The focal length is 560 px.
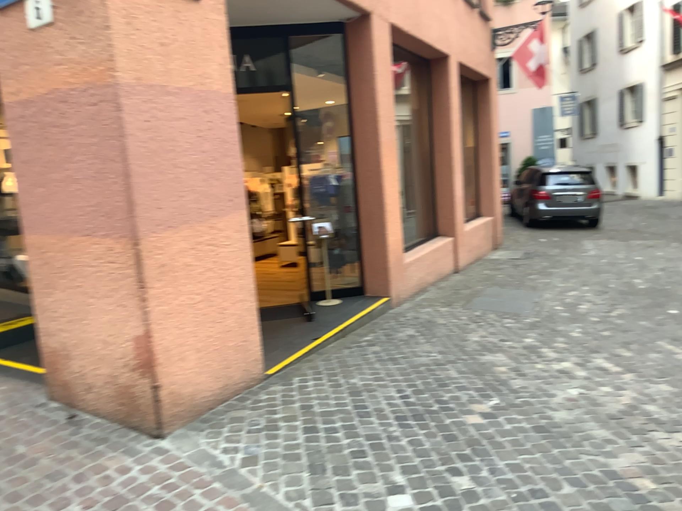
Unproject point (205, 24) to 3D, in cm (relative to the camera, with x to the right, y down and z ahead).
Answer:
(-76, -135, 328)

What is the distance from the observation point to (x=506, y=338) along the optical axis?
16.0 feet

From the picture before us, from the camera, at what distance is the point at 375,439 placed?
292 cm

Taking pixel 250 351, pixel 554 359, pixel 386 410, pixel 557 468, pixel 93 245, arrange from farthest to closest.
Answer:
1. pixel 554 359
2. pixel 250 351
3. pixel 386 410
4. pixel 93 245
5. pixel 557 468

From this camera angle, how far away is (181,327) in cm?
314

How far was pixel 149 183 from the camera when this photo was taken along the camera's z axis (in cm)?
290

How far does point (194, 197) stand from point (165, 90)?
60cm

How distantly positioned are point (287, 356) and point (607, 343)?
2.70 meters

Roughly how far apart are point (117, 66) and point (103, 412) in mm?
1885

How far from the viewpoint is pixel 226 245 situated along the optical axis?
3.52 meters

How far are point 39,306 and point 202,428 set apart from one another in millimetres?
1261

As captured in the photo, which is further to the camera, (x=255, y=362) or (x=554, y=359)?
(x=554, y=359)

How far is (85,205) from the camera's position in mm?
2975

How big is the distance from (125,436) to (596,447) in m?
2.44

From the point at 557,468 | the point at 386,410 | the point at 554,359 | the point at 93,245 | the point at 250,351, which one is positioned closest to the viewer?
the point at 557,468

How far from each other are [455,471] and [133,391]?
1.71 meters

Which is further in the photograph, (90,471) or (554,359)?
(554,359)

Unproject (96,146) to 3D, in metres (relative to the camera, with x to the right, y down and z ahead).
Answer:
(-1.22, -0.56, 2.88)

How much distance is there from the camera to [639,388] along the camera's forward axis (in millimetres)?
3709

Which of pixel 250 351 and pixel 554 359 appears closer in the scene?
pixel 250 351

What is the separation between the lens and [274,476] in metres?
2.56

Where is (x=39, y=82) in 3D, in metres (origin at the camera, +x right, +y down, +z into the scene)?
(-1.57, -0.92, 3.00)

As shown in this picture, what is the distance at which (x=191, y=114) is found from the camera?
322cm
